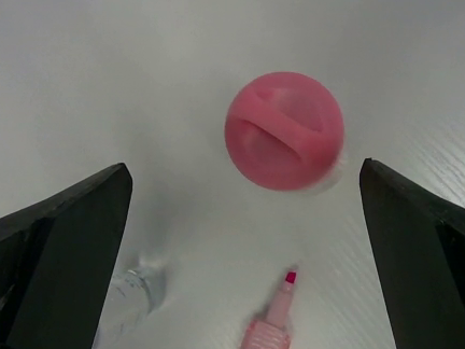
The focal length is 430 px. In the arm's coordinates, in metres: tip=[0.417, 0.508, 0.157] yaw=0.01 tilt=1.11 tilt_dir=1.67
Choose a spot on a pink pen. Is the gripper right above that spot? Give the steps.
Pink pen: at (265, 345)
Going straight down, the gripper lands at: (285, 192)
Offset right in the picture ≈ -0.014 m
Offset up in the picture ≈ -0.088 m
Picture right, in the arm's axes = (cos(yaw), sin(yaw)) = (cos(0.01), sin(0.01)) = (1.000, 0.010)
Picture up, in the arm's axes = (-sin(yaw), cos(yaw)) = (-0.010, 1.000)
Move = offset right × picture right + offset up × picture up = -0.014 × (1.000, 0.010) + (-0.088) × (-0.010, 1.000) = (-0.013, -0.088) m
New position = tip + move = (0.417, 0.508) + (-0.013, -0.088) = (0.404, 0.420) m
Length of the move = √((-0.013)² + (-0.088)²) = 0.089 m
Lined up (within 0.02 m)? 0.089 ≥ 0.02, so no
